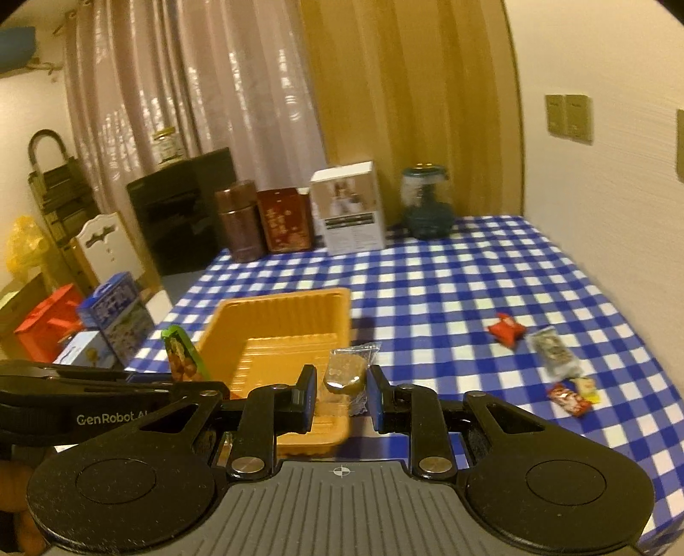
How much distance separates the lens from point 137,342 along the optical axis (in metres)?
0.933

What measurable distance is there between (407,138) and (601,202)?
0.472m

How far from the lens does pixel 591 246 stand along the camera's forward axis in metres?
0.455

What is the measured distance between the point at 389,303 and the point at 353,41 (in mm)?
616

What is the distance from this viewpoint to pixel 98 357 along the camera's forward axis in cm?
75.6

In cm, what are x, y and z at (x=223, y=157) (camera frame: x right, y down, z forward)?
(-42.6, -50.7, 103.6)

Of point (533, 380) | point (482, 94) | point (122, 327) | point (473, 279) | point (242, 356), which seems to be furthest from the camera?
point (122, 327)

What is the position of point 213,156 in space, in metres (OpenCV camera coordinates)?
(-0.437, -0.483, 0.970)

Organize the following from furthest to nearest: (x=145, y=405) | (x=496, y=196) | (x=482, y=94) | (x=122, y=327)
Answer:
(x=122, y=327) → (x=496, y=196) → (x=482, y=94) → (x=145, y=405)

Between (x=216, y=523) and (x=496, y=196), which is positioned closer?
(x=216, y=523)

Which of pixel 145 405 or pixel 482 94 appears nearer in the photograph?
pixel 145 405

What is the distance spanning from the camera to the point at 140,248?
149.5 cm

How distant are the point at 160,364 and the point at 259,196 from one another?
0.441 m

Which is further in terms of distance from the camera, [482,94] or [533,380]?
[482,94]

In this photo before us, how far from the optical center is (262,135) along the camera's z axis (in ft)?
4.920

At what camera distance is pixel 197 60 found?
1.247 m

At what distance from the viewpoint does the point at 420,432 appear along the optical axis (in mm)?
70

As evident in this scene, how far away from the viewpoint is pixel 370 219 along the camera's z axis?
0.681 m

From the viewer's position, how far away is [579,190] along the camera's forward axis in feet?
1.516

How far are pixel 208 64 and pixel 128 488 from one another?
190.1 cm

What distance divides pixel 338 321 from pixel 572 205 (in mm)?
517

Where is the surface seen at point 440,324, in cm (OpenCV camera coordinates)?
(14.8, 4.3, 46.2)

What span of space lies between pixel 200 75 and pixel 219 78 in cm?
11.7
